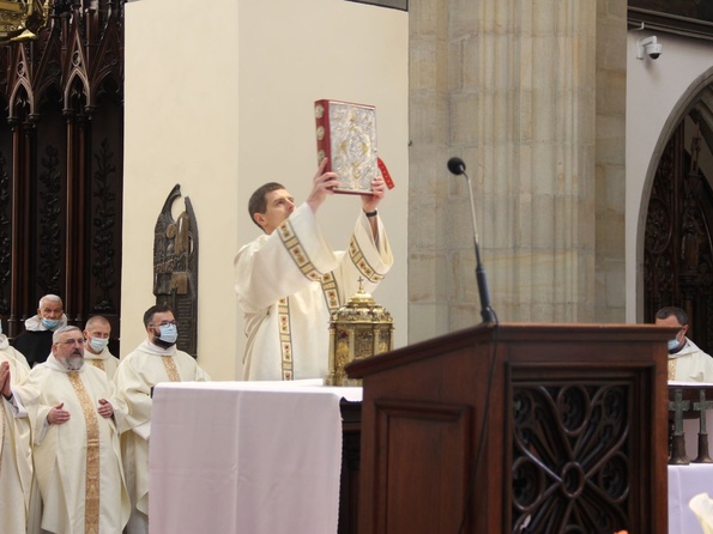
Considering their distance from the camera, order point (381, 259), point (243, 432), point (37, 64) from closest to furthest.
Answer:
point (243, 432)
point (381, 259)
point (37, 64)

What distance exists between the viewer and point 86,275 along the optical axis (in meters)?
11.2

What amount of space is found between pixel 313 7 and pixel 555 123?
1.84 m

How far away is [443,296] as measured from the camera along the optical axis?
31.9ft

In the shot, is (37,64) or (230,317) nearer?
(230,317)

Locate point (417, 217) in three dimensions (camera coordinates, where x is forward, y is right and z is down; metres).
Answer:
(9.77, 0.43, -0.35)

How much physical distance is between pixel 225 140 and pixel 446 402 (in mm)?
6283

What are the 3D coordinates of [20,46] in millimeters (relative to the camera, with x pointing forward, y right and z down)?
(11507, -2765, -1822)

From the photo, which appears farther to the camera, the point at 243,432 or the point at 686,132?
the point at 686,132

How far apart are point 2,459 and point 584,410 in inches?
232

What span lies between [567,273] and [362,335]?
4667 mm

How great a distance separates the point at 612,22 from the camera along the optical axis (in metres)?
10.3

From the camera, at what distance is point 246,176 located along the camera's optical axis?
9287mm

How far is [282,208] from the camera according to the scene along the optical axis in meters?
5.80

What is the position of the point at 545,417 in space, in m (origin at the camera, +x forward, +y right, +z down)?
(3.33, 0.45, 0.36)

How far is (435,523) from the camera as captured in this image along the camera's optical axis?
10.9 ft

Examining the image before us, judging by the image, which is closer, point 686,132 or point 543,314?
point 543,314

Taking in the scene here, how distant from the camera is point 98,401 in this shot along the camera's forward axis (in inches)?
351

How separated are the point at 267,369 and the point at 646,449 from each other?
2.53 m

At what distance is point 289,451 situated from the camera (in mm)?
4382

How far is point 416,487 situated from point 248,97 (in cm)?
619

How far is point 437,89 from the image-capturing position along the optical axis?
32.0 feet

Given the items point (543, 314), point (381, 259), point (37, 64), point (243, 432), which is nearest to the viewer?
point (243, 432)
